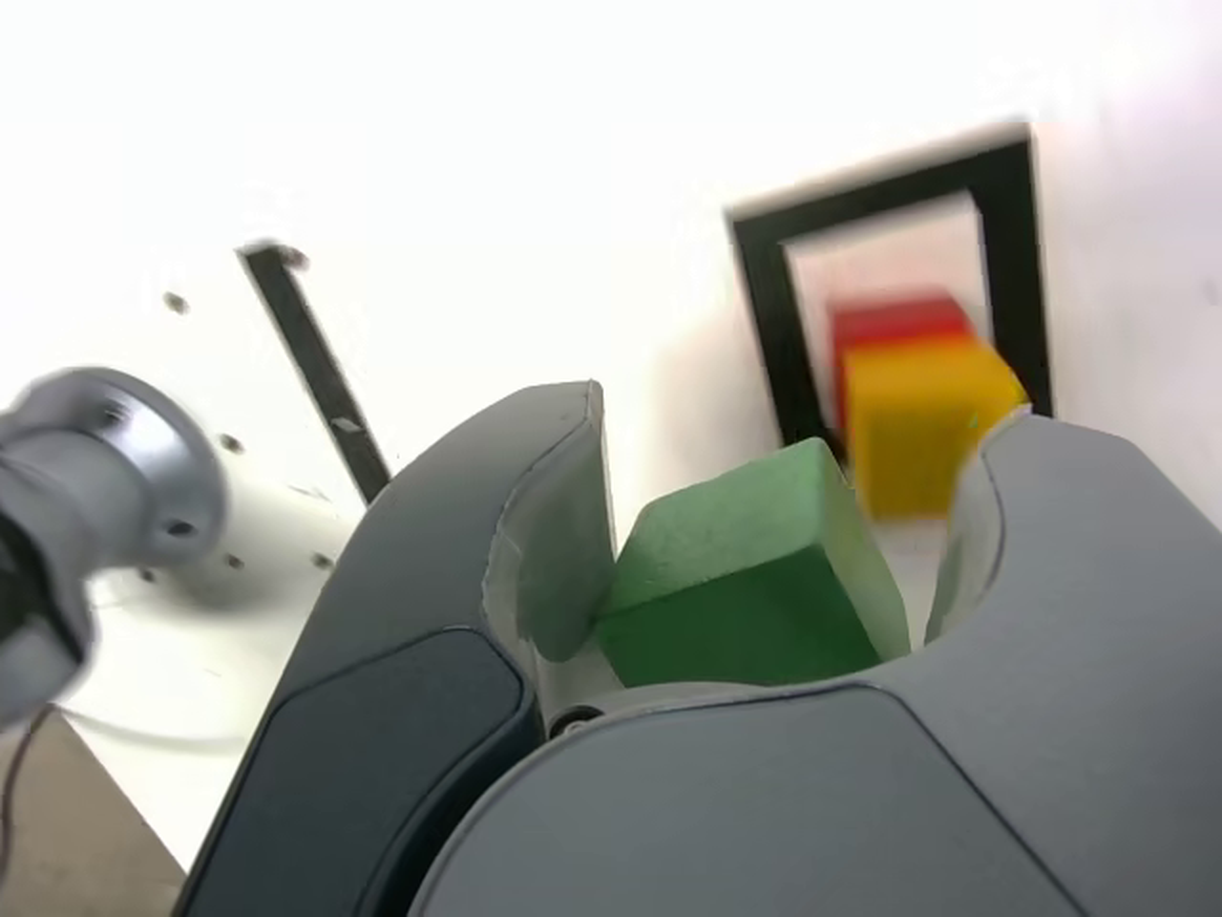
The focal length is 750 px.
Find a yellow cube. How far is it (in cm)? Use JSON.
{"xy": [927, 400], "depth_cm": 19.4}
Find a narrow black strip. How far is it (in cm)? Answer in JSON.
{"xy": [291, 314], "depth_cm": 30.9}
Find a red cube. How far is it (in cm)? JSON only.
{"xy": [898, 316], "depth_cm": 24.0}
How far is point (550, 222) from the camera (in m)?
0.27
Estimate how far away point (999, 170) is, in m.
0.24
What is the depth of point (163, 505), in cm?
34.2
